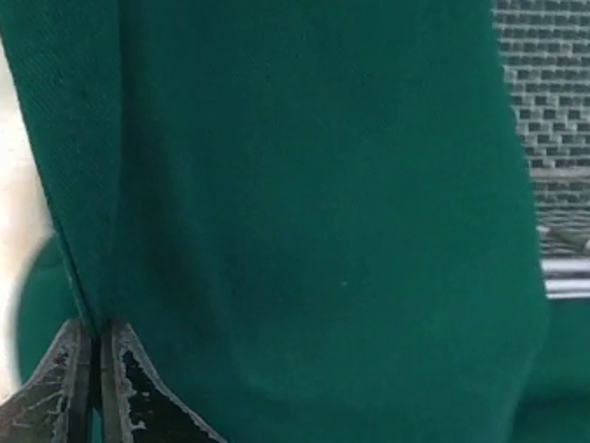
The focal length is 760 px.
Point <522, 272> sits 28 centimeters from the camera.
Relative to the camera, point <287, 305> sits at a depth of 26 centimeters.
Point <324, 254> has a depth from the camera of 26 centimeters.
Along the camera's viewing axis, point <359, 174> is 26 centimeters out.
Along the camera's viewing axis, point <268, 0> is 25 centimeters out.
